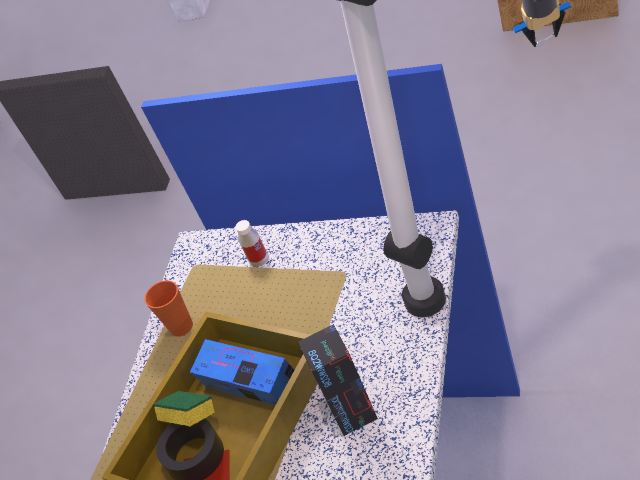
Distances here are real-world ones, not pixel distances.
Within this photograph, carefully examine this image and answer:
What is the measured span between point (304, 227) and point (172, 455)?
0.591 m

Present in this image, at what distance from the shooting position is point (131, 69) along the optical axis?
4.433 metres

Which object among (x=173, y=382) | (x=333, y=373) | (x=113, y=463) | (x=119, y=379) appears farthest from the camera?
(x=119, y=379)

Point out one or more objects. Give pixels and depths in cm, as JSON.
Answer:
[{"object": "sponge", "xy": [184, 408], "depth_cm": 171.9}]

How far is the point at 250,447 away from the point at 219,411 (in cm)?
11.2

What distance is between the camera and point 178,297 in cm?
193.2

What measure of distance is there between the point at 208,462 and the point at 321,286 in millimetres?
445

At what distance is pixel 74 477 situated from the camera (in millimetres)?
2945

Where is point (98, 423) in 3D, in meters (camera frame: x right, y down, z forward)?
(-0.699, 0.579, 3.063)

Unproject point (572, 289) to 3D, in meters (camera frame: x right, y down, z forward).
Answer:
(0.753, 0.148, 2.897)

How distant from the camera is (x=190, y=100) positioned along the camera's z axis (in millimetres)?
2073

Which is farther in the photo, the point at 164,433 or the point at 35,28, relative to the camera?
the point at 35,28

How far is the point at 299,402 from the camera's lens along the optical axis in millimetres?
1763

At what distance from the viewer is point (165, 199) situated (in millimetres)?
3727

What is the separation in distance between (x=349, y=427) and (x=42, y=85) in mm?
2206

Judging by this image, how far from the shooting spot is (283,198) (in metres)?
2.253

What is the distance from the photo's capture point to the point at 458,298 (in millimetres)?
2422

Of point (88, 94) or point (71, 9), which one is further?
point (71, 9)
